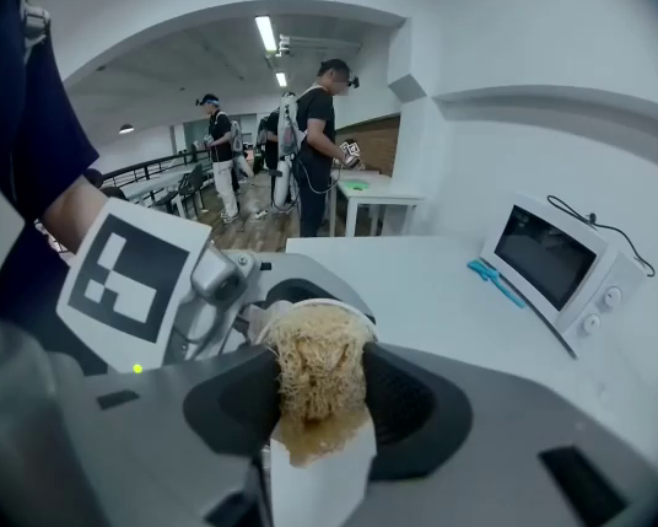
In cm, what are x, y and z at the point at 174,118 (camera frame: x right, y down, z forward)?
(-444.3, -409.8, 343.7)

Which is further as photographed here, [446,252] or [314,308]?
[446,252]

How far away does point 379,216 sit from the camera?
199.9 cm

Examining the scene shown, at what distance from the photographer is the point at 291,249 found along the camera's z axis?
521mm

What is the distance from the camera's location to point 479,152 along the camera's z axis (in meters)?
0.82

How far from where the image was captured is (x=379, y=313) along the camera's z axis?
35.2cm

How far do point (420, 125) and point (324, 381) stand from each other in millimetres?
1591

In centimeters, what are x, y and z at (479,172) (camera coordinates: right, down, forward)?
(90.8, -52.9, 85.7)

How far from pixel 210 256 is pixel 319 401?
97mm

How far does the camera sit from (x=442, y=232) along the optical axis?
49.09 inches

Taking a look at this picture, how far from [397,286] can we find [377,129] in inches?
98.22

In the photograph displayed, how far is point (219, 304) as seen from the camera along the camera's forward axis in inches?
3.92

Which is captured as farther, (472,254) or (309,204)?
(309,204)

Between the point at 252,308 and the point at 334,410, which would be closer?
the point at 334,410

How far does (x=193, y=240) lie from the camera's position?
0.09 meters

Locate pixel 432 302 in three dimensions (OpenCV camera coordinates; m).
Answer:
(0.228, 0.089, 0.377)

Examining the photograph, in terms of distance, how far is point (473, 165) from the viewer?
88.8 centimetres

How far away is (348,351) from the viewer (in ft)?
0.30

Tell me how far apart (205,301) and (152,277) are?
0.03 meters

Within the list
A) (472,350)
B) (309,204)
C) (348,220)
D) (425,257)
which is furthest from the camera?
(309,204)

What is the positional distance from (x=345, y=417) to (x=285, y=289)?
3.71 inches

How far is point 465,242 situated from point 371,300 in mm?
535

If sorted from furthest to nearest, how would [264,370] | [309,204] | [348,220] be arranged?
[309,204], [348,220], [264,370]
